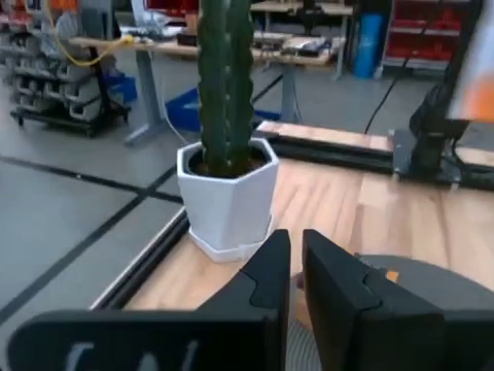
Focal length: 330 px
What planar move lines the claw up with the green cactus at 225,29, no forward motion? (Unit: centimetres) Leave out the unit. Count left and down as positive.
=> [+5.2, -9.2]
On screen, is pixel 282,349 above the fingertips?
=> no
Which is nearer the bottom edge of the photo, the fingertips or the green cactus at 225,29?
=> the fingertips
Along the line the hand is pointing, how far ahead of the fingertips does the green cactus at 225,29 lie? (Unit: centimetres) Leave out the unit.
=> 27.2
